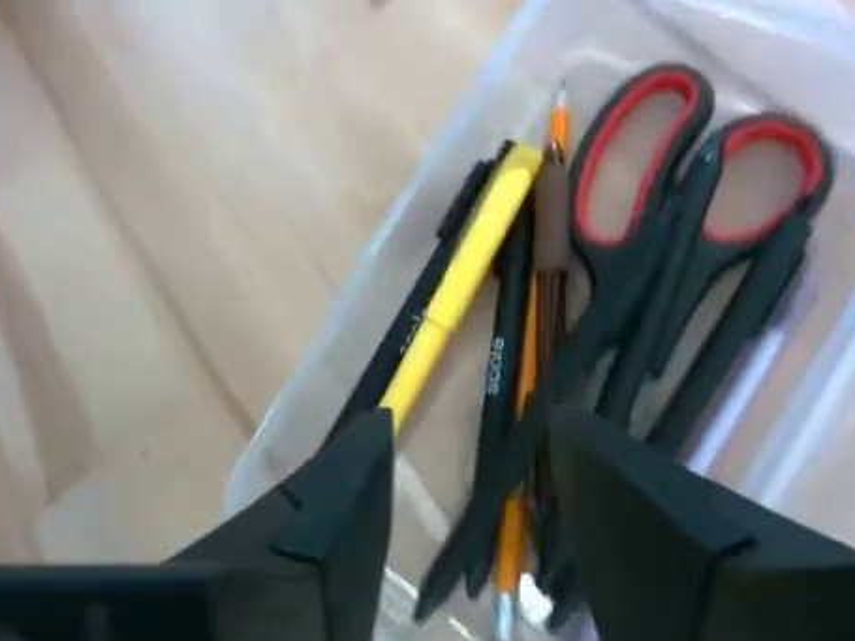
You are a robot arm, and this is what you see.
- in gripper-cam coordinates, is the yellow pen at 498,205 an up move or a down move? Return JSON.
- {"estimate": "up"}
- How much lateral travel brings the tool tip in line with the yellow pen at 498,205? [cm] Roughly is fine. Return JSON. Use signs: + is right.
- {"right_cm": 1}
